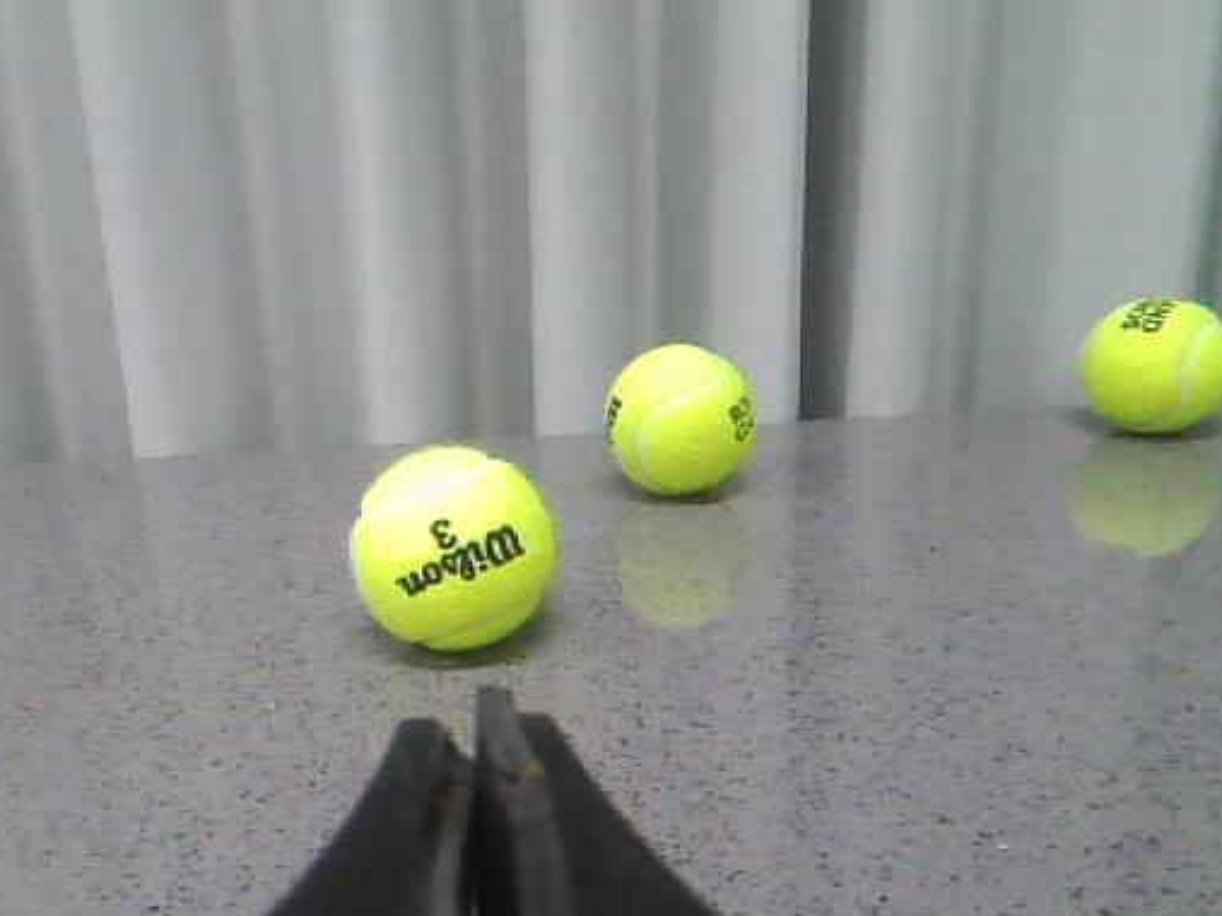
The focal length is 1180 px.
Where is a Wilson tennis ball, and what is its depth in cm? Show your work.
Location: (678, 403)
Opposite edges: (606, 420), (753, 420)
Apparent size = 753 - 606 = 147 px
Real size ≈ 6.4 cm
Depth = focal length · real size / apparent size = 1180 · 6.4 / 147 = 51.4 cm
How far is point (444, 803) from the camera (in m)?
0.101
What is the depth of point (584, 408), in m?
0.666
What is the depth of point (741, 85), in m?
0.614
